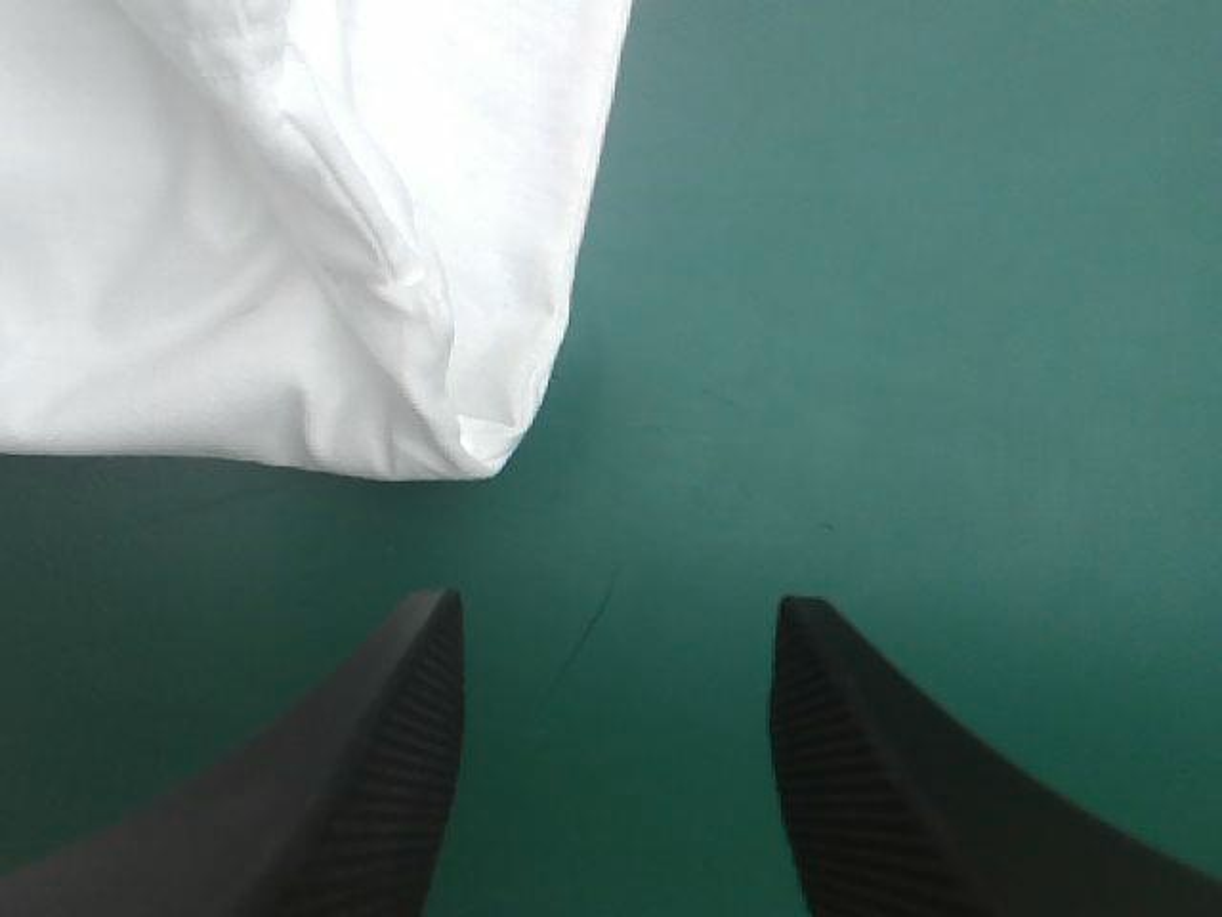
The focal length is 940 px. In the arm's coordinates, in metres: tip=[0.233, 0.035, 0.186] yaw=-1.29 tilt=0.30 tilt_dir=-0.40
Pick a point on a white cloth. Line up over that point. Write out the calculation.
White cloth: at (294, 218)
Going straight down, the gripper lands at: (527, 488)
Offset right in the picture ~ -0.048 m
Offset up in the picture ~ 0.060 m
Picture right, in the arm's axes = (cos(yaw), sin(yaw)) = (cos(-1.29), sin(-1.29)) = (0.277, -0.961)
Picture up, in the arm's axes = (-sin(yaw), cos(yaw)) = (0.961, 0.277)
Move = offset right * picture right + offset up * picture up = -0.048 * (0.277, -0.961) + 0.060 * (0.961, 0.277) = (0.044, 0.063) m
New position = tip + move = (0.233, 0.035) + (0.044, 0.063) = (0.277, 0.098) m
Length of the move = sqrt(0.044**2 + 0.063**2) = 0.077 m
Lined up already (within 0.02 m)? 0.077 >= 0.02, so no
